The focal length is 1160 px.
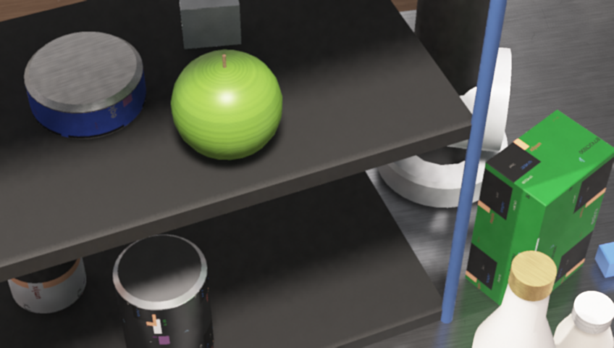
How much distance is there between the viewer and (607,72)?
1248 millimetres

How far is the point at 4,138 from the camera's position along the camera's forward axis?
835 mm

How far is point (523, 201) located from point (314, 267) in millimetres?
213

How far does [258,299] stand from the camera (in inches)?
40.40

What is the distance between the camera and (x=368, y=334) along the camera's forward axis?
3.288ft

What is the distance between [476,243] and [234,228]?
8.88 inches

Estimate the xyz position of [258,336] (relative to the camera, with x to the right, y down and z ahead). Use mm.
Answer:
(-42, 140, 1000)

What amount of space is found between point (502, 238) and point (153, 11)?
34.8 centimetres

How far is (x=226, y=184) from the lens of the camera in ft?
2.65

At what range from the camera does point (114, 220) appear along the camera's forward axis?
785 millimetres

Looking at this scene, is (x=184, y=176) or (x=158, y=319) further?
(x=158, y=319)

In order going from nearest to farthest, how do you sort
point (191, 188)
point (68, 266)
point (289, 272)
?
point (191, 188) → point (68, 266) → point (289, 272)

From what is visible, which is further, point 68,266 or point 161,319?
point 68,266

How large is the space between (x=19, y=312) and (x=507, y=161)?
1.449ft

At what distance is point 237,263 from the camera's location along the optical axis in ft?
3.46

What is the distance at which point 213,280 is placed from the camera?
1.04 metres

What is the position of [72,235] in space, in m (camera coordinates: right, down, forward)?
(-0.157, 0.041, 0.775)
